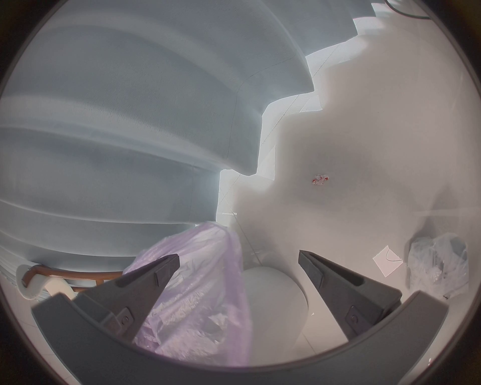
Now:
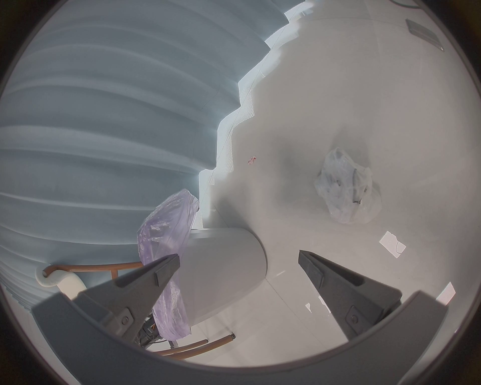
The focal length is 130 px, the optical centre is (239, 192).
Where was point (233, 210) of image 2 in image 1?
[271, 241]
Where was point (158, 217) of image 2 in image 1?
moved
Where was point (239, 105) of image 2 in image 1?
[311, 89]
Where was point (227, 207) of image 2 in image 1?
[261, 233]
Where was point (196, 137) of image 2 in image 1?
[233, 120]
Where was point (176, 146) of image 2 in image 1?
[201, 130]
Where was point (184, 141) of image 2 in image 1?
[216, 123]
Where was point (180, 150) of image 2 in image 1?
[208, 138]
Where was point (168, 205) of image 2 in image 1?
moved
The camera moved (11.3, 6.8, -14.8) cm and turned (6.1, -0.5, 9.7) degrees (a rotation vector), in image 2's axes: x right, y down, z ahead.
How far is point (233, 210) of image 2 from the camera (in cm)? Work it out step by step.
Same point in image 1: (271, 241)
Lens distortion: small
Corrected for the turn = (271, 241) rotated by (-6.1, 0.5, -9.7) degrees = (283, 251)
Disparity in x = 283 - 233 = 50 px
Pixels from centre = 283 - 239 = 44 px
Depth = (focal length * move right - pixels from centre * move ahead) / disparity = (130 * 11.3 - 44 * (-14.8)) / 50 = (1469 - (-651.2)) / 50 = 2120.2 / 50 = 42.4 cm
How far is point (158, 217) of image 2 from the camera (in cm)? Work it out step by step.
Same point in image 1: it moved, so can't triangulate
Estimated depth ≈ 13.3 cm
